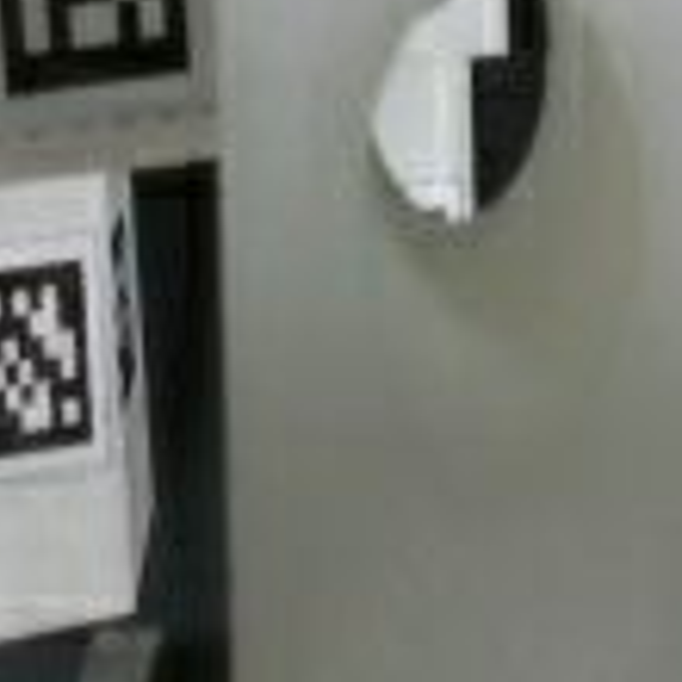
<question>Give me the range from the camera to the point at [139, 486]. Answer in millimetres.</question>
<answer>204</answer>
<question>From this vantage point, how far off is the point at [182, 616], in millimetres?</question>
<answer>226</answer>
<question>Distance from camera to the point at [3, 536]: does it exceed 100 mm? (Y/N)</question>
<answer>Y.</answer>
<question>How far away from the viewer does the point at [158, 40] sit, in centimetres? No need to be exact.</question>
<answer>11</answer>
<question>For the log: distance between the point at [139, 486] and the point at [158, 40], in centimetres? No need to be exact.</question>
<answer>11</answer>
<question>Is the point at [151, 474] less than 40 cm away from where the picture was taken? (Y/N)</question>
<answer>Y.</answer>
